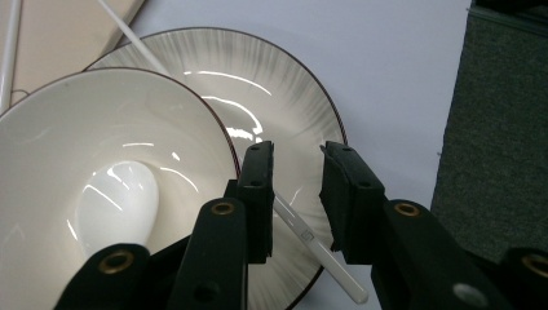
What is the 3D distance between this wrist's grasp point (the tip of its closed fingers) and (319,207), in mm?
47

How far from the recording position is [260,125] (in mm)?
180

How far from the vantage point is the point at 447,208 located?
81.3 centimetres

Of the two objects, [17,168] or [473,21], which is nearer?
[17,168]

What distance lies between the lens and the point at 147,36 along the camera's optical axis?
0.583 feet

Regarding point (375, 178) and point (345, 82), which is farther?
point (345, 82)

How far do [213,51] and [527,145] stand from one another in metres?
1.081

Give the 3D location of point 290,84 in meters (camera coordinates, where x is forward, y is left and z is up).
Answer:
(0.171, -0.011, 0.043)

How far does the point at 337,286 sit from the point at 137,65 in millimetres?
185

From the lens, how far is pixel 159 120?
139 millimetres

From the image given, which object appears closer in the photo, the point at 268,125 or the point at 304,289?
the point at 304,289

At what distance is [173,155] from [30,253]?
0.078 metres

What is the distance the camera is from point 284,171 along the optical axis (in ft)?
0.555

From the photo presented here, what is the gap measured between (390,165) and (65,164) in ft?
0.596

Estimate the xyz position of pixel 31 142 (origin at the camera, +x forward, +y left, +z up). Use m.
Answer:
(0.123, 0.107, 0.006)

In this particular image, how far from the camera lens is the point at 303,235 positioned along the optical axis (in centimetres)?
14.0

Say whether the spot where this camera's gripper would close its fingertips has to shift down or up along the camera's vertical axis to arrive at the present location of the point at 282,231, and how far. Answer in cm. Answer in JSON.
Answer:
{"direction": "down", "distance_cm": 3.4}

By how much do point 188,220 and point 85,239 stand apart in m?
0.050

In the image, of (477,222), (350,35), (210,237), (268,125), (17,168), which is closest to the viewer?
(210,237)

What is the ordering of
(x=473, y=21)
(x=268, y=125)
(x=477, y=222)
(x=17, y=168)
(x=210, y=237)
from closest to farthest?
(x=210, y=237), (x=17, y=168), (x=268, y=125), (x=477, y=222), (x=473, y=21)

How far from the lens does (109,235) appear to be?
0.139m

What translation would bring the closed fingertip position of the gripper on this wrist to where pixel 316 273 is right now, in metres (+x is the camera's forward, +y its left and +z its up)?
(0.015, -0.011, -0.045)

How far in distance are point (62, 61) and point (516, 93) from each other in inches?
47.75

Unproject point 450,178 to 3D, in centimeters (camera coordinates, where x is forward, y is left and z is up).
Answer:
(84.0, -53.5, -6.9)

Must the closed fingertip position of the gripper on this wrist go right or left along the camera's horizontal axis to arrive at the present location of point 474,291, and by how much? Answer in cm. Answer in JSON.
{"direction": "right", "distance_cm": 2.5}

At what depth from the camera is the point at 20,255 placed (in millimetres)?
126

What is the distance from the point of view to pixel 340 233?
84 millimetres
